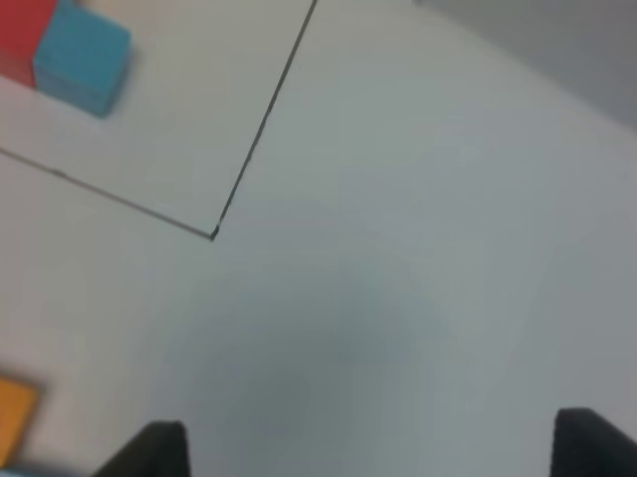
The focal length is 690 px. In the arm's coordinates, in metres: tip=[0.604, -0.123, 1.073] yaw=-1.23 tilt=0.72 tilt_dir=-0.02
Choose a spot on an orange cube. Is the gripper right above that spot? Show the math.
Orange cube: at (2, 401)
Where the gripper would land: (168, 462)
Error right in the image ≈ -0.087 m
Error up in the image ≈ 0.030 m
Image right, in the arm's axes = (cos(yaw), sin(yaw)) = (cos(-1.23), sin(-1.23)) = (0.334, -0.942)
Image up, in the arm's axes = (-sin(yaw), cos(yaw)) = (0.942, 0.334)
Move = error right × image right + error up × image up = -0.087 × (0.334, -0.942) + 0.030 × (0.942, 0.334) = (-0.001, 0.092) m
Goal = tip + move = (0.604, -0.123) + (-0.001, 0.092) = (0.603, -0.031) m
Length of the move = √((-0.001)² + 0.092²) = 0.092 m
Lined up (within 0.02 m)? 0.092 ≥ 0.02, so no
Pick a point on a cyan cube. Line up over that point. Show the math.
Cyan cube: at (81, 57)
Where the gripper would land: (168, 462)
Error right in the image ≈ -0.066 m
Error up in the image ≈ 0.223 m
Image right, in the arm's axes = (cos(yaw), sin(yaw)) = (cos(-1.23), sin(-1.23)) = (0.334, -0.942)
Image up, in the arm's axes = (-sin(yaw), cos(yaw)) = (0.942, 0.334)
Move = error right × image right + error up × image up = -0.066 × (0.334, -0.942) + 0.223 × (0.942, 0.334) = (0.188, 0.137) m
Goal = tip + move = (0.604, -0.123) + (0.188, 0.137) = (0.792, 0.014) m
Length of the move = √(0.188² + 0.137²) = 0.233 m
Already lined up (within 0.02 m)? 0.233 ≥ 0.02, so no
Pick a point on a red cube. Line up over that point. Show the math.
Red cube: at (10, 27)
Where the gripper would land: (168, 462)
Error right in the image ≈ -0.104 m
Error up in the image ≈ 0.233 m
Image right, in the arm's axes = (cos(yaw), sin(yaw)) = (cos(-1.23), sin(-1.23)) = (0.334, -0.942)
Image up, in the arm's axes = (-sin(yaw), cos(yaw)) = (0.942, 0.334)
Move = error right × image right + error up × image up = -0.104 × (0.334, -0.942) + 0.233 × (0.942, 0.334) = (0.185, 0.176) m
Goal = tip + move = (0.604, -0.123) + (0.185, 0.176) = (0.789, 0.053) m
Length of the move = √(0.185² + 0.176²) = 0.255 m
Already lined up (within 0.02 m)? 0.255 ≥ 0.02, so no
